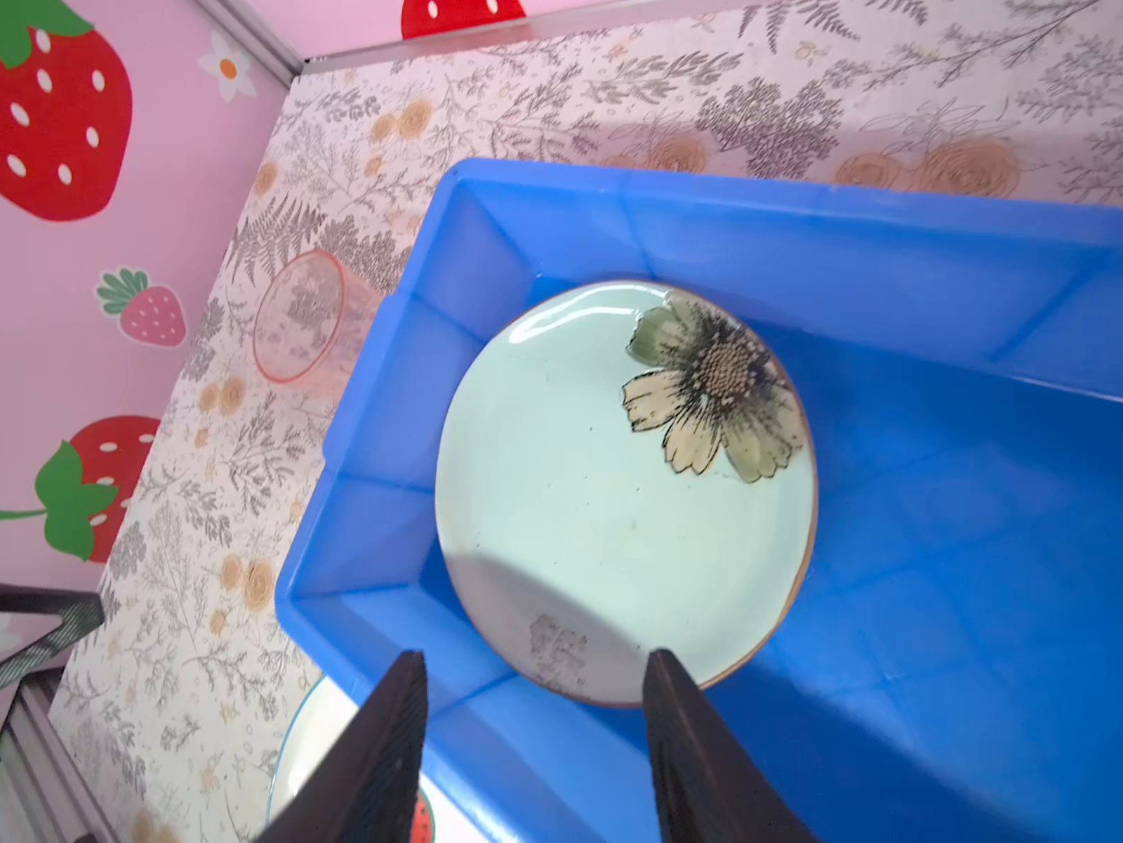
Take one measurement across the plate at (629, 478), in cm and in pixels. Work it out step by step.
True size ~ 19.4 cm
Edges: (440, 543), (810, 440)
Size in the image = sqrt((810 - 440)**2 + (543 - 440)**2) = 384 px
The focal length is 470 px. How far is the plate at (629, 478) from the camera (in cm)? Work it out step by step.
Depth = focal length * true size / size in the image = 470 * 19.4 / 384 = 23.7 cm
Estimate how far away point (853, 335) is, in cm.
22.6
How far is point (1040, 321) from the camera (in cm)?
16.6
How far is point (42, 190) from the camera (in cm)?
45.1
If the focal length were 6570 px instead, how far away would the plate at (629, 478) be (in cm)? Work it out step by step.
Depth = focal length * true size / size in the image = 6570 * 19.4 / 384 = 331.9 cm
